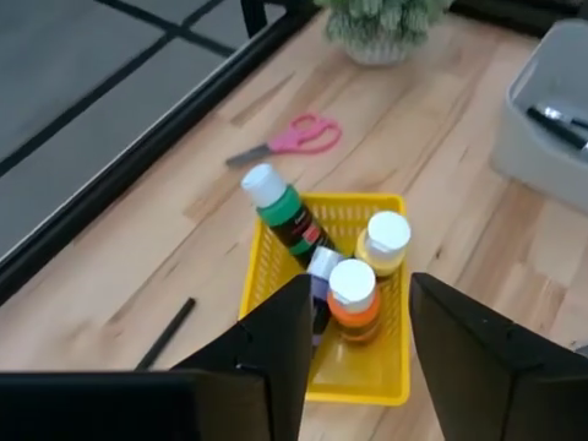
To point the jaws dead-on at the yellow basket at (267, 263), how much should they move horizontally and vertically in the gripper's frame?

6.0 cm to the left / 7.8 cm down

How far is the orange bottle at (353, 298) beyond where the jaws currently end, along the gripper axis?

10.0 cm

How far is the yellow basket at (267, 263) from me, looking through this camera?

30.7 cm

